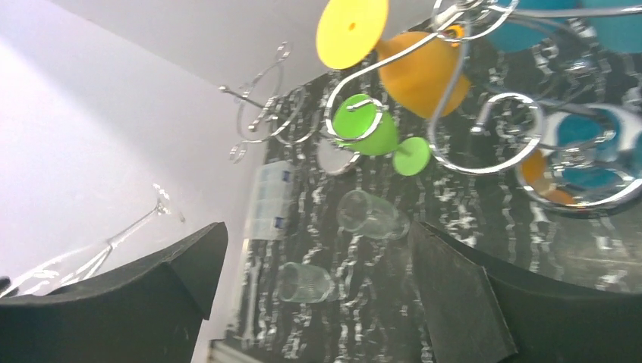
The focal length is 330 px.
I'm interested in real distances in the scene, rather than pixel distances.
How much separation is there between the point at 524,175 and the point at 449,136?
0.493 feet

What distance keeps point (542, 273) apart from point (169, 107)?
0.925m

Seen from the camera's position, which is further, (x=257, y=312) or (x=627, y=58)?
(x=257, y=312)

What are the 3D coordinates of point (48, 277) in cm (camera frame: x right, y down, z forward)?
(-58.0, 20.5, 69.0)

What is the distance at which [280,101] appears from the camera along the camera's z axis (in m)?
1.031

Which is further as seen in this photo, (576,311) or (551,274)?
(551,274)

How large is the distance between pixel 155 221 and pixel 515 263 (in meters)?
0.811

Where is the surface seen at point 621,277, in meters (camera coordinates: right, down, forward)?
(0.329, 0.105, 0.354)

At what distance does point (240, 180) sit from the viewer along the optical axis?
3.439 ft

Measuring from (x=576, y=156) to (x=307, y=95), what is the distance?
2.179 ft

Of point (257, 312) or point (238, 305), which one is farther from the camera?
point (238, 305)

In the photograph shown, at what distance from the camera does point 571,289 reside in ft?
0.225

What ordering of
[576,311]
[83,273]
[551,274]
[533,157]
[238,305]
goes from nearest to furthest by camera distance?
[576,311], [551,274], [533,157], [83,273], [238,305]

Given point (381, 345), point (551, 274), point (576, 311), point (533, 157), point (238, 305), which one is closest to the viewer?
point (576, 311)

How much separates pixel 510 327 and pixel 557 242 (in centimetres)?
42.4

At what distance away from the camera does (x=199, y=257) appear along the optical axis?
11.5cm

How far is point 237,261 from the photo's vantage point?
0.948 m

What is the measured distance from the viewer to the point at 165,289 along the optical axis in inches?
3.53

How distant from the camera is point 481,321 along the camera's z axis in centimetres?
8.1

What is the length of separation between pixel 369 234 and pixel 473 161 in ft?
0.655

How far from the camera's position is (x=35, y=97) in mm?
715

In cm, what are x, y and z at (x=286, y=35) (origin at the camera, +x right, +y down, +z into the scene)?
(-8.2, -34.6, 78.2)

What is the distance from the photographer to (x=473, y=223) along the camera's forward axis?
489 mm
